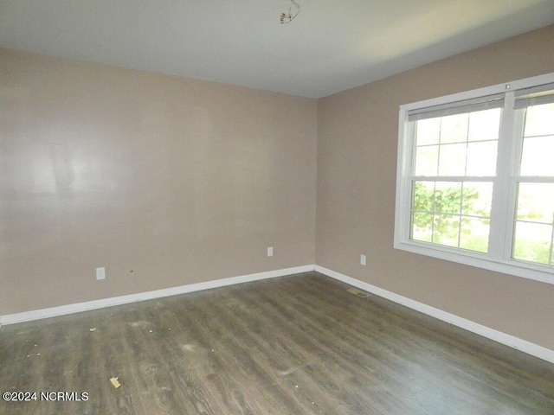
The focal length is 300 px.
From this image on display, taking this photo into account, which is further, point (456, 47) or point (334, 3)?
point (456, 47)

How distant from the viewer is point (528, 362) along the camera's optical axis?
87.0 inches

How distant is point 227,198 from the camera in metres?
3.73

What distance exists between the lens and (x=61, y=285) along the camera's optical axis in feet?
9.66

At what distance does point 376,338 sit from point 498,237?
52.5 inches

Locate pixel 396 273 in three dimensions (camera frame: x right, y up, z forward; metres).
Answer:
(1.33, -0.74, 3.34)

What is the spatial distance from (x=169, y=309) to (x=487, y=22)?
3647 millimetres

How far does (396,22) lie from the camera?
2.12m

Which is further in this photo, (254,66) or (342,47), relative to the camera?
(254,66)

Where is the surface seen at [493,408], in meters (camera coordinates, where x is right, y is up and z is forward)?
(1.29, -1.19, 1.78)

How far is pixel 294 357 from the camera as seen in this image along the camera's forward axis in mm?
2273

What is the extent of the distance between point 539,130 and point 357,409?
2.41 metres

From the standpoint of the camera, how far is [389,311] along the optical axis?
3082mm

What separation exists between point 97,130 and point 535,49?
3.81 meters

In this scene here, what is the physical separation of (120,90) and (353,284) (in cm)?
347

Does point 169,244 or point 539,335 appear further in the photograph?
point 169,244

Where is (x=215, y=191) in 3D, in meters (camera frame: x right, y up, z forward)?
(-0.74, 0.20, 3.65)

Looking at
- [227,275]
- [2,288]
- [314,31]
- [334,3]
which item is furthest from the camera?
[227,275]

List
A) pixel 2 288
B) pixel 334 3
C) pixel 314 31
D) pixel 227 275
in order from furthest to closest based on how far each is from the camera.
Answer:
pixel 227 275, pixel 2 288, pixel 314 31, pixel 334 3

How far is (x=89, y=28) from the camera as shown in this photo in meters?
2.23

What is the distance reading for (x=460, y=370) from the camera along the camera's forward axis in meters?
2.13

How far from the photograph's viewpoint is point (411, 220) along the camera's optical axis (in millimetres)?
3256

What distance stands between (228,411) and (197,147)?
2.66 meters
